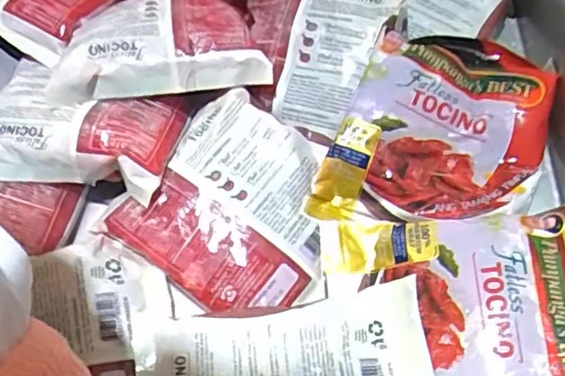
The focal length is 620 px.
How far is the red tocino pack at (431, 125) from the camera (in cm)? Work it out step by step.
Edges: (328, 150), (545, 150)
Real span ≈ 14.0 cm
Span in the image = 545 - 328 = 217 px
Depth = focal length × real span / span in the image = 620 × 14.0 / 217 = 40.0 cm
